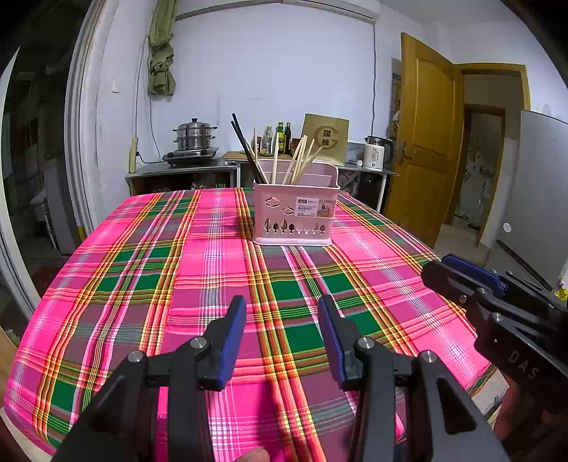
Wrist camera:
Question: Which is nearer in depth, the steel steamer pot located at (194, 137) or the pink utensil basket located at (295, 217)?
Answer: the pink utensil basket

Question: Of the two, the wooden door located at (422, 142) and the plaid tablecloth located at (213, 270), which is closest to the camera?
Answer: the plaid tablecloth

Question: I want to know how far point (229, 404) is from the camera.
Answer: 5.7 in

